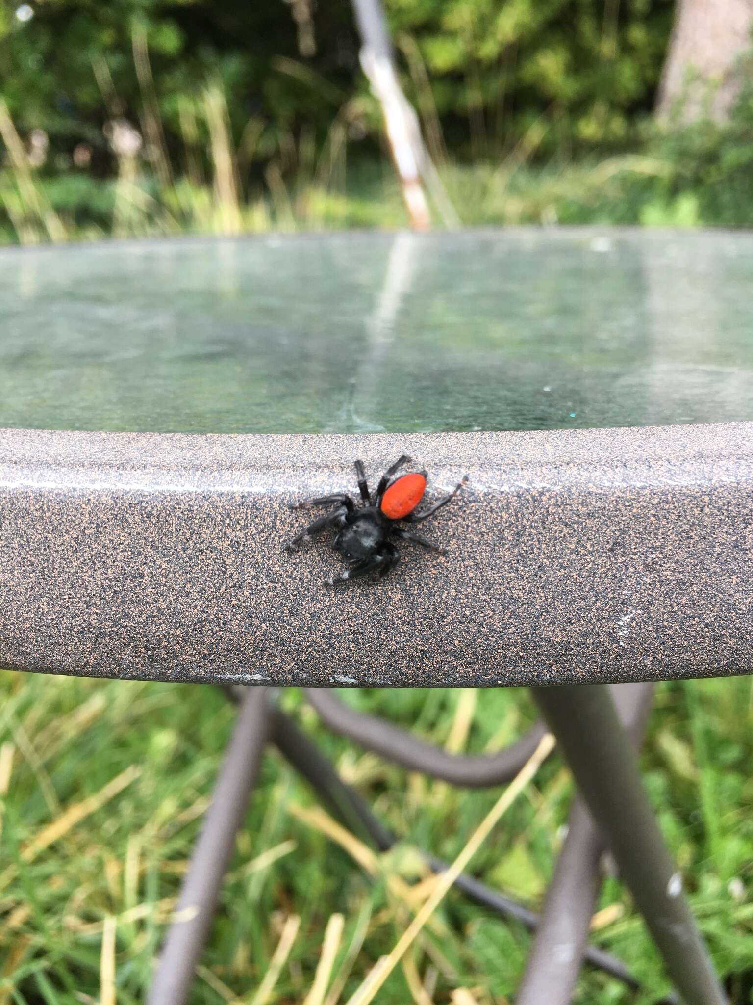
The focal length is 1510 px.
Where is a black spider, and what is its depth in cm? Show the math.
Pixel: (373, 520)
Edges: (289, 551), (466, 478)
Size in the image = sqrt((466 - 289)**2 + (551 - 478)**2) = 191 px
Real size ~ 1.7 cm
Depth = focal length * real size / size in the image = 1510 * 1.7 / 191 = 13.4 cm
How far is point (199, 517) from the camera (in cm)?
13.6
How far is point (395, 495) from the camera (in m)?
0.133
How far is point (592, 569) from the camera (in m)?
0.136
